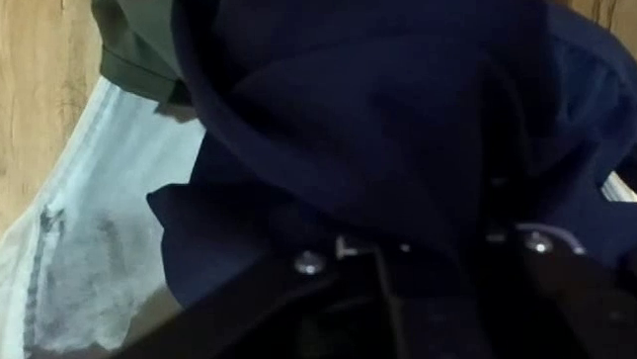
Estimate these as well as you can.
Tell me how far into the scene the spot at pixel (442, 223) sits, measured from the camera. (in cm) 13.2 cm
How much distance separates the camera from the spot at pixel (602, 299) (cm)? 10.7 cm
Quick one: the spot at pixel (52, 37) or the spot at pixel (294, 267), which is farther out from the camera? The spot at pixel (52, 37)
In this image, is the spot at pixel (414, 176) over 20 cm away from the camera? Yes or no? No
